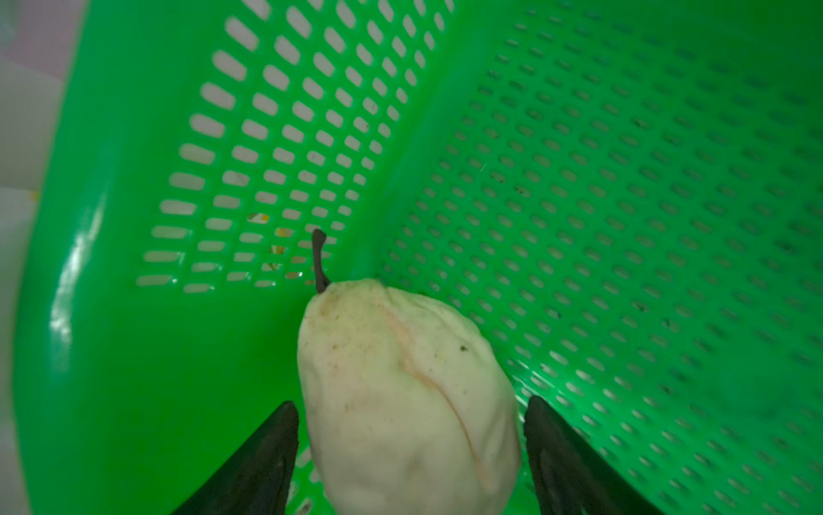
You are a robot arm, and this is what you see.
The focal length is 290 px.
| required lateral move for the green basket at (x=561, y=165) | right |
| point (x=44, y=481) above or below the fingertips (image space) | below |
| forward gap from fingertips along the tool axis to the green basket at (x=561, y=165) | 2.2 in |
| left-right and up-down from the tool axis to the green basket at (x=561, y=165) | right 2.4 in, up 2.6 in |
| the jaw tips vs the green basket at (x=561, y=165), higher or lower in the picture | lower |
